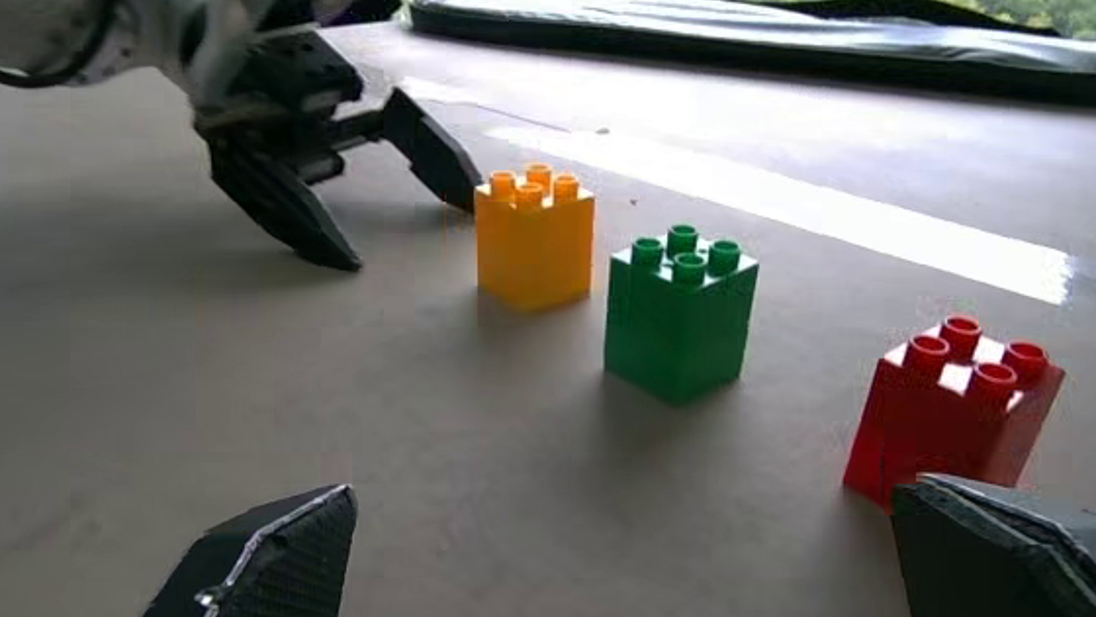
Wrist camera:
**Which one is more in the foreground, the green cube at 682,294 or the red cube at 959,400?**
the red cube

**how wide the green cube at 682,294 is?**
42 mm

